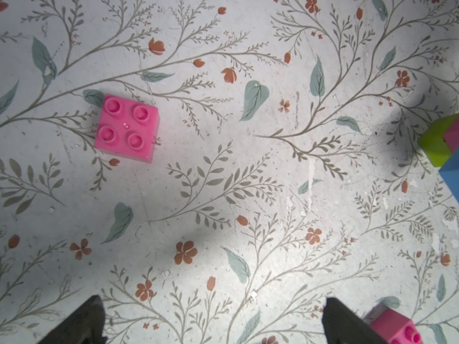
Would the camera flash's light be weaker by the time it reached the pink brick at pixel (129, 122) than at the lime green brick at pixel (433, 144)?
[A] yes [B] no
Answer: B
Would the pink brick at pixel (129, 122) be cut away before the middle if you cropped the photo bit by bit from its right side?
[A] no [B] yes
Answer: A
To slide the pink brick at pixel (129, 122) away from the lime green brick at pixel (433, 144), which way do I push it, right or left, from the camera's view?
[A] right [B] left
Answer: B
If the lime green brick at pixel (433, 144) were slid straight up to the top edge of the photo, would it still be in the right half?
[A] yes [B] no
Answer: A
